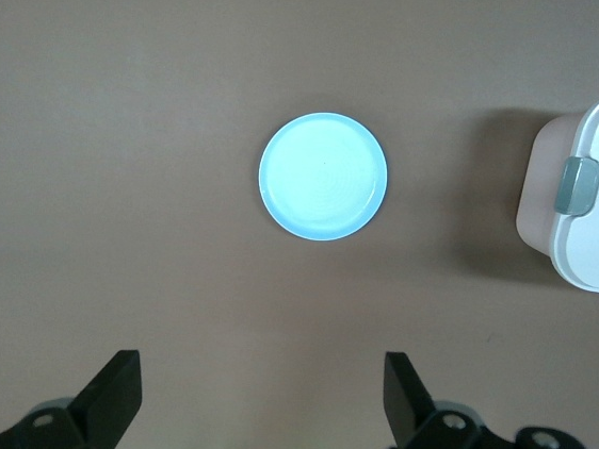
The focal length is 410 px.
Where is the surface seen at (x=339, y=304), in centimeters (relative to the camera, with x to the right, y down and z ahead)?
(6.3, 12.7, 65.6)

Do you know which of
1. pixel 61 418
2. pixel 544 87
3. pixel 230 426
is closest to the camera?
pixel 61 418

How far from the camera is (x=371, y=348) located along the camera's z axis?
671 millimetres

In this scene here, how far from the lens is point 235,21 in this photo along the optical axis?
1.891ft

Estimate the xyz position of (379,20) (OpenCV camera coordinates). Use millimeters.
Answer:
(113, -288, 579)

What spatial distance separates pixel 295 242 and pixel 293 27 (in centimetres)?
31.2

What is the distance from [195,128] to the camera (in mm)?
603

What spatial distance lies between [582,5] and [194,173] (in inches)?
23.55

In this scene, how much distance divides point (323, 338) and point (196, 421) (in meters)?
0.261

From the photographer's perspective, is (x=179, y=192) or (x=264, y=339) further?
(x=264, y=339)

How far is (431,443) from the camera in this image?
99mm

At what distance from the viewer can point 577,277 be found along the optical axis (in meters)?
0.491

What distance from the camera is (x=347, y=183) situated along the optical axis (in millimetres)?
616

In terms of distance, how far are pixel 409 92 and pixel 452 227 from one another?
21.3 centimetres

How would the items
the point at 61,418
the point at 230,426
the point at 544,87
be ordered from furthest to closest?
the point at 230,426, the point at 544,87, the point at 61,418

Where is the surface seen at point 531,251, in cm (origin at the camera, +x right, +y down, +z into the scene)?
(35.7, 4.2, 64.3)

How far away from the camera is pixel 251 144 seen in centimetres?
60.9

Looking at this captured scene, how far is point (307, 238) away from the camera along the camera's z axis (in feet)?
2.037

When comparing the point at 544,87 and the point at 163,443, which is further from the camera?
the point at 163,443

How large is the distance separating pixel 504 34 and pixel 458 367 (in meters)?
0.512

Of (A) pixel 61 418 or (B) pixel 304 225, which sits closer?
(A) pixel 61 418

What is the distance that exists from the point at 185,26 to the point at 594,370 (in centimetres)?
83.1

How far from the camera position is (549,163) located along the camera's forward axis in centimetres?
54.0
